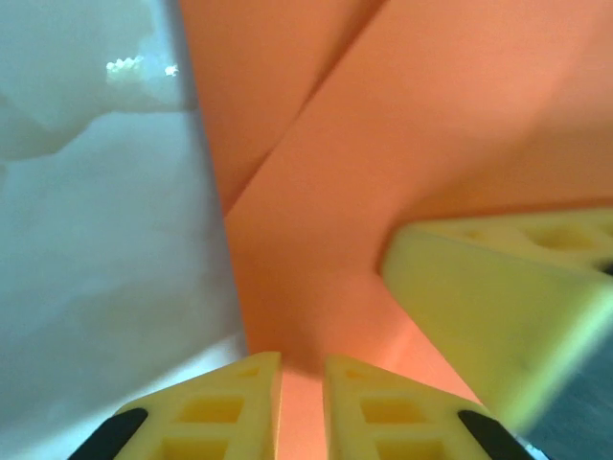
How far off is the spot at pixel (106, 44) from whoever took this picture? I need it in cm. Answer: 6.5 cm
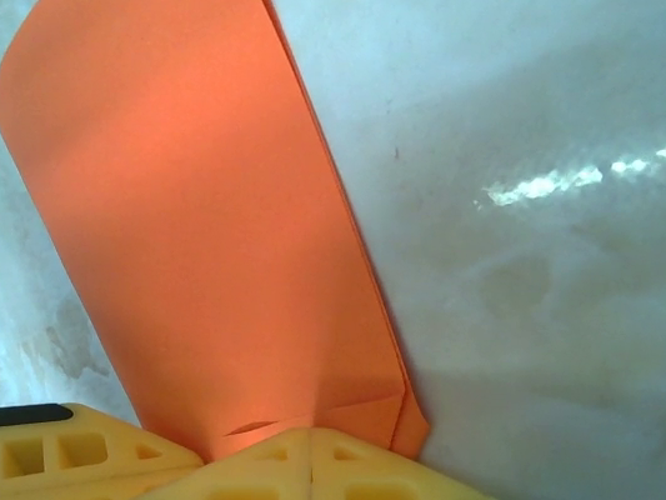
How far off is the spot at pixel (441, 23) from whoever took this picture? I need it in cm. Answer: 6.3 cm
